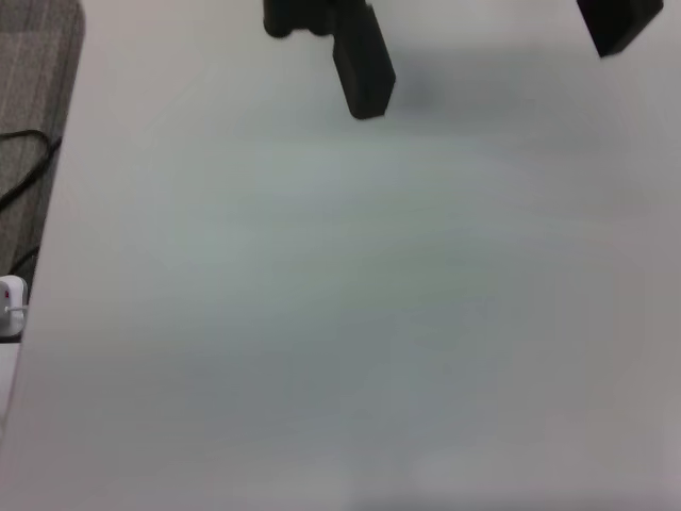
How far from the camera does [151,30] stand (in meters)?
0.287

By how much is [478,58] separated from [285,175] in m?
0.095

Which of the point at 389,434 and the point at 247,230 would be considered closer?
the point at 389,434

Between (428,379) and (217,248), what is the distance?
0.091 m

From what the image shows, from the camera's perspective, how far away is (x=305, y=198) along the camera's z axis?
24.7cm

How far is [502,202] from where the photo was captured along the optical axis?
24.3 centimetres

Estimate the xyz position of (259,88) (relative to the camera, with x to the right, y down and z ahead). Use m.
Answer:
(-0.037, -0.070, 0.270)

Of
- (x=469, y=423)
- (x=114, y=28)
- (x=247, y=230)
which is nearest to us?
(x=469, y=423)

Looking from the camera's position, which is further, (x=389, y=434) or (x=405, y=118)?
(x=405, y=118)

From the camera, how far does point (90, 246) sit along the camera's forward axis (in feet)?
0.806

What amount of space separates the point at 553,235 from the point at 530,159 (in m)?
0.033

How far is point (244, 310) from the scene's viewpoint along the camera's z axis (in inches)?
9.08

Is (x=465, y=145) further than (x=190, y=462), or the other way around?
(x=465, y=145)

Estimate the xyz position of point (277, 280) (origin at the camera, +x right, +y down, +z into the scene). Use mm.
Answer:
(-26, 9, 234)

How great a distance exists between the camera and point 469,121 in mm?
258

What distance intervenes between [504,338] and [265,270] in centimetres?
8.8

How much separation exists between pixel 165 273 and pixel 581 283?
15.0 centimetres

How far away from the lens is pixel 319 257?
23.7 cm

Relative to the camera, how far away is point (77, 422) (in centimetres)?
22.0

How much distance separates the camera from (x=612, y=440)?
205mm

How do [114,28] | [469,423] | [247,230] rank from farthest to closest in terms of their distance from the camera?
[114,28] → [247,230] → [469,423]

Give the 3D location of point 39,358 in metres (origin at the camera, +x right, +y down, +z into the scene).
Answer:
(-0.108, 0.036, 0.229)

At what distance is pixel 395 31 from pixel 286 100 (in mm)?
57
